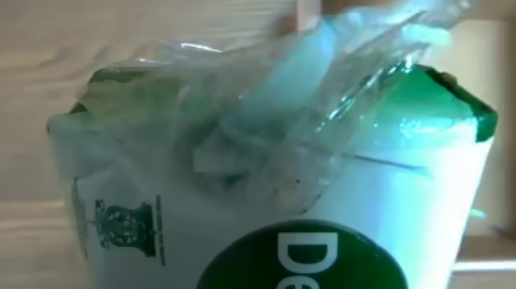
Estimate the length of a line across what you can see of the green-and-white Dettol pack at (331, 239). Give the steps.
Physical size: about 5.1 cm
Opposite edges: (87, 269), (463, 223)
Apparent size = sqrt((463 - 87)^2 + (269 - 223)^2) = 379 px
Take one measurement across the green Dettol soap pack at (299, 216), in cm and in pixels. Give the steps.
Physical size: about 5.4 cm
Opposite edges: (87, 265), (480, 175)
Apparent size = sqrt((480 - 87)^2 + (265 - 175)^2) = 403 px
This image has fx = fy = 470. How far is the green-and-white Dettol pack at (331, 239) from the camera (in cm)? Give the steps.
Depth = focal length * physical size / apparent size = 470 * 5.1 / 379 = 6.3 cm
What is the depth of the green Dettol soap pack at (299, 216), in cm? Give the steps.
Depth = focal length * physical size / apparent size = 470 * 5.4 / 403 = 6.3 cm
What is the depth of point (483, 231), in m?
0.390
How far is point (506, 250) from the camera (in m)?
0.333
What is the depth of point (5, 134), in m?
0.371
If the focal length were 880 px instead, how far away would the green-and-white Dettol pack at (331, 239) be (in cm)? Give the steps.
Depth = focal length * physical size / apparent size = 880 * 5.1 / 379 = 11.8 cm
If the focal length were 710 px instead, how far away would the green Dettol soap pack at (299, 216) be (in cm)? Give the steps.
Depth = focal length * physical size / apparent size = 710 * 5.4 / 403 = 9.5 cm
